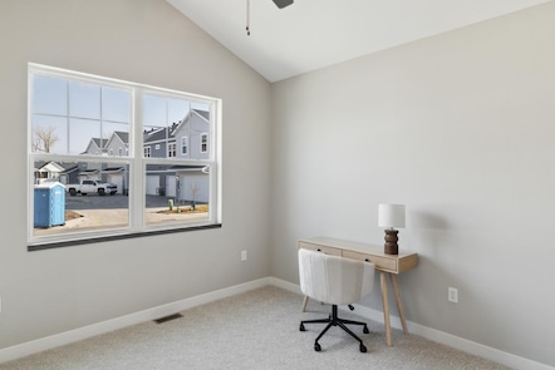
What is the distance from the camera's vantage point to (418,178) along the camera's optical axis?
10.5 feet

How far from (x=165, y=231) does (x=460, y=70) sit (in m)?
3.20

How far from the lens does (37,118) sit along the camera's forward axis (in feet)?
9.63

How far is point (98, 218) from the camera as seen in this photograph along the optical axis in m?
3.34

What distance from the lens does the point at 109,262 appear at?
10.7 feet

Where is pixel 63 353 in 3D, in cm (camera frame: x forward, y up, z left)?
(283, -137, 175)

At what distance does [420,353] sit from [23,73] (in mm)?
3945

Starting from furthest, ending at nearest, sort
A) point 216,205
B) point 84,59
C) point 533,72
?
point 216,205 → point 84,59 → point 533,72

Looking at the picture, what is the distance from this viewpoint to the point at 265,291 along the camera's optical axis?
436 centimetres

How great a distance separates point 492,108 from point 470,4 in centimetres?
82

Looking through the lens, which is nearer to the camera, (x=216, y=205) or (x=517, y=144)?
(x=517, y=144)

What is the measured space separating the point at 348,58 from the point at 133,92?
228 cm

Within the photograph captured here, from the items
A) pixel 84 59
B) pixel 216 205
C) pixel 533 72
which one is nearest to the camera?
pixel 533 72

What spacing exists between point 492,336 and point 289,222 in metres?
2.39

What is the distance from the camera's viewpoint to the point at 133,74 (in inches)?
133

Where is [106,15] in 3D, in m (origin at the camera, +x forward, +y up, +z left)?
(3.17, 1.58, 1.60)

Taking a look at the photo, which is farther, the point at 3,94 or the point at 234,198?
the point at 234,198

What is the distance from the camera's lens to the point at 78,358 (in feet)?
9.04

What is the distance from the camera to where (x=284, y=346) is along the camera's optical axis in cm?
297

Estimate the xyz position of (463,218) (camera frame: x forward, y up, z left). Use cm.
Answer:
(293, -28, -157)

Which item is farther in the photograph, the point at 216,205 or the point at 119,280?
the point at 216,205

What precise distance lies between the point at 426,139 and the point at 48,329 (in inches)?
144

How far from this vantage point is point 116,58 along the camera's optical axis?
10.7ft
